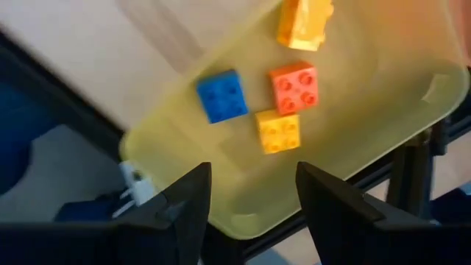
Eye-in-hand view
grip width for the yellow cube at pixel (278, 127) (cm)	3.2
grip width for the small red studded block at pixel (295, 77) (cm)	3.2
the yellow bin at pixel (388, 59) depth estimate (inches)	7.6
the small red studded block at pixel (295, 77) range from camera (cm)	17.7
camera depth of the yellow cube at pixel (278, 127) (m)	0.193
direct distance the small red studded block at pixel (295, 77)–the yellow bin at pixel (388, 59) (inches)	3.3
